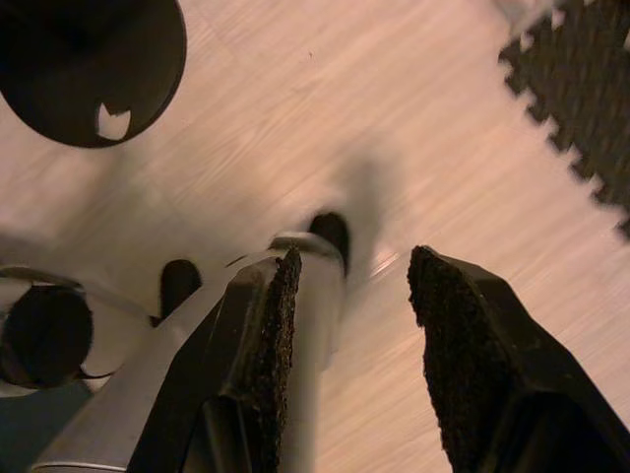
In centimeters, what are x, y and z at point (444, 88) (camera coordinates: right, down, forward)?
(21.1, -23.4, 64.7)

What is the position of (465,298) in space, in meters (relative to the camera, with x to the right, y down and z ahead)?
(0.029, 0.013, 0.076)

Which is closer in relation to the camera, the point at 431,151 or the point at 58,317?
the point at 58,317

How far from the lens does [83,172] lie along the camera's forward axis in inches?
27.68

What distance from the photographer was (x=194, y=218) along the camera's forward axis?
27.12 inches

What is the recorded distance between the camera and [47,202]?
712 mm

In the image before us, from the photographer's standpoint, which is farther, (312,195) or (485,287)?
(312,195)

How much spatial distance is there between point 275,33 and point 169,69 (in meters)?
0.189

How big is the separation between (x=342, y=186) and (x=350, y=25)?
0.267m

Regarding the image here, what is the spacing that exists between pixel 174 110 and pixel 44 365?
48.6 centimetres

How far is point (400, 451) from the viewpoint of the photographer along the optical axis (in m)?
0.671

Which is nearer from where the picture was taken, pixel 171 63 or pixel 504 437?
pixel 504 437

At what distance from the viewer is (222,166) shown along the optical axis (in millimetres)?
681

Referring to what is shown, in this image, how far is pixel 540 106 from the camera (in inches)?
23.54

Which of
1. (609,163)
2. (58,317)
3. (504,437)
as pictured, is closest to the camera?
(504,437)

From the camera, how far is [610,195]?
1.876 feet

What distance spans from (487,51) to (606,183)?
0.269 metres

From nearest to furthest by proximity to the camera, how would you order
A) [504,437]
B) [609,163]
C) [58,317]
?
[504,437] → [58,317] → [609,163]

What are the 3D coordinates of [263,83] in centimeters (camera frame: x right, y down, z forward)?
(-8.7, -25.1, 67.2)

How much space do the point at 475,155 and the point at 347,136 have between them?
0.688 ft

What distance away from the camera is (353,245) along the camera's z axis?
0.659m

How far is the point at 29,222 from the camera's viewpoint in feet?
2.358
